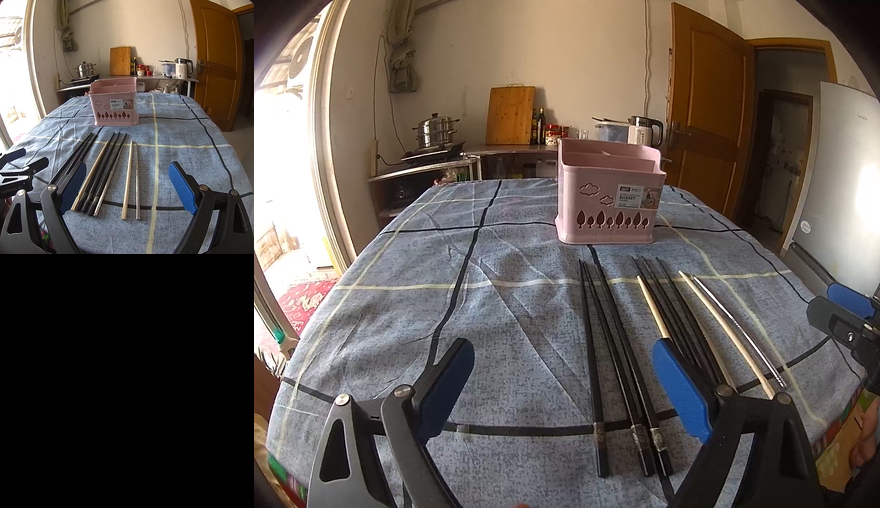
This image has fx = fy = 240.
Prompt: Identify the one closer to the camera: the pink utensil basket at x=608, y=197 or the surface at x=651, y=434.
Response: surface at x=651, y=434

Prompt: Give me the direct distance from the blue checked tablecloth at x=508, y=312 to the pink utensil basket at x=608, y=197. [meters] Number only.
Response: 0.198

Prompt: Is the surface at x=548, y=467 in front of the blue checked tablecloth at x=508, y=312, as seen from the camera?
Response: yep

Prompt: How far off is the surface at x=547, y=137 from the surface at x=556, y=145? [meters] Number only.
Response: 0.100

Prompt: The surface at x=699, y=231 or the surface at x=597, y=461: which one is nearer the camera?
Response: surface at x=597, y=461

